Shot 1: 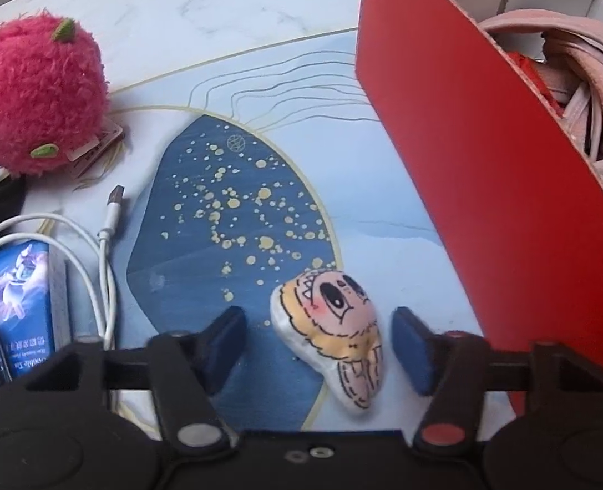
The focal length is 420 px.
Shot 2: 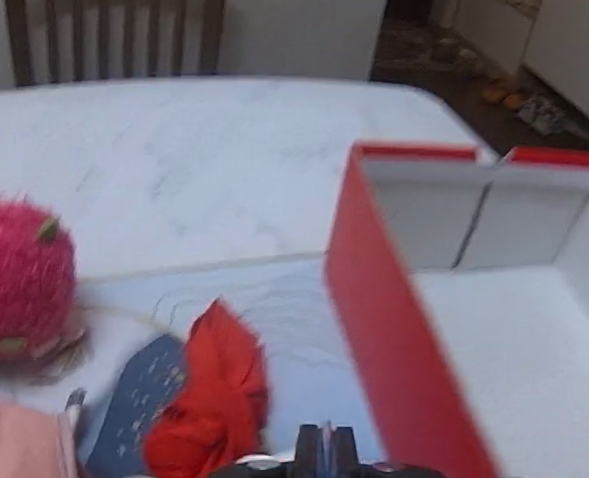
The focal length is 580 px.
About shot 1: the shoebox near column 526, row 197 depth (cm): 11.1
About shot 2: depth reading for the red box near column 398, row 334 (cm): 25.5
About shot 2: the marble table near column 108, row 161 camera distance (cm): 45.2
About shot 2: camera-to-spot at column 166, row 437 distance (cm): 23.9
